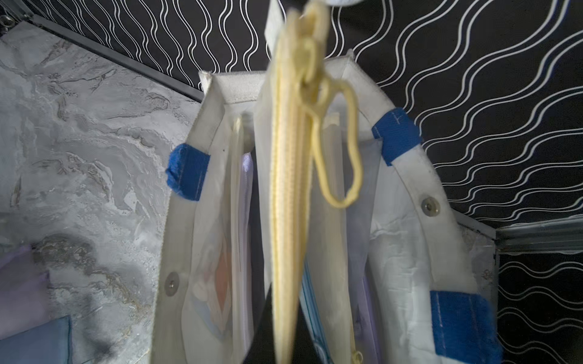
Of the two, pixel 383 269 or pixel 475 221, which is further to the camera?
pixel 475 221

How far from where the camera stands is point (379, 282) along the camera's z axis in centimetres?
21.2

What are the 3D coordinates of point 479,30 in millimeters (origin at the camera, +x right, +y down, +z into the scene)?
(190, -134, 196)

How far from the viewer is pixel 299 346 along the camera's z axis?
6.0 cm

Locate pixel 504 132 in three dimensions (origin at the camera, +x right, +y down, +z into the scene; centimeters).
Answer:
(28.3, -5.6, 26.0)

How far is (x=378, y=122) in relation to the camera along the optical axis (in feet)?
0.634

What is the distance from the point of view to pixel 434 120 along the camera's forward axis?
28.9 cm

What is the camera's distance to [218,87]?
0.174 metres

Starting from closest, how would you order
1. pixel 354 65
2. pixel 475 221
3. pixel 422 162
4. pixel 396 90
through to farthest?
pixel 422 162 → pixel 354 65 → pixel 396 90 → pixel 475 221

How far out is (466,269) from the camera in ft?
0.464

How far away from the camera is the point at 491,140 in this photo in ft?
0.907

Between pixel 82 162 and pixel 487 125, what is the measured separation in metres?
0.640

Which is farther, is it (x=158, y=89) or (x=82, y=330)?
(x=158, y=89)

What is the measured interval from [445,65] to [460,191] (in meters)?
0.245

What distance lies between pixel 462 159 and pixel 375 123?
226mm

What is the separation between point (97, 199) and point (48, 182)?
9.1cm

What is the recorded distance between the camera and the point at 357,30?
0.799ft

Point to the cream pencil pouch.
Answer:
(290, 189)
